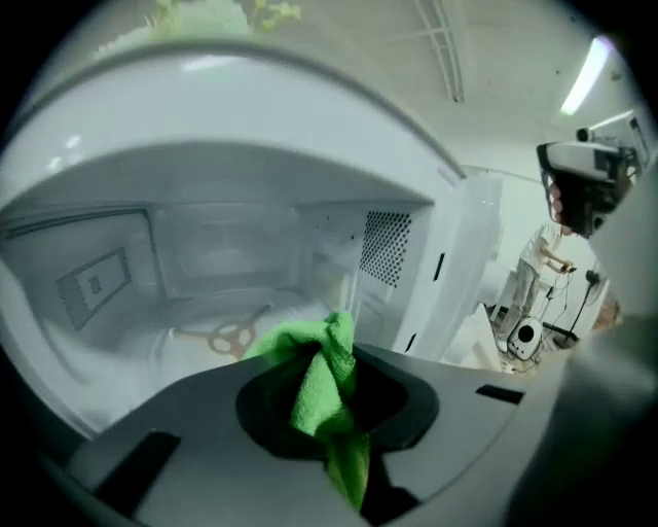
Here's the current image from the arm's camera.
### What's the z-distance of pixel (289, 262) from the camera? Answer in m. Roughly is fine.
0.35 metres

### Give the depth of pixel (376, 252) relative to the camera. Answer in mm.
139 millimetres

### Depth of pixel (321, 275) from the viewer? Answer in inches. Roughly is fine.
10 inches

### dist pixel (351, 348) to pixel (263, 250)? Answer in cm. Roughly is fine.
28 centimetres

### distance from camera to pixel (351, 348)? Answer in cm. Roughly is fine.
9 centimetres

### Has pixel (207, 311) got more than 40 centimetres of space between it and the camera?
no

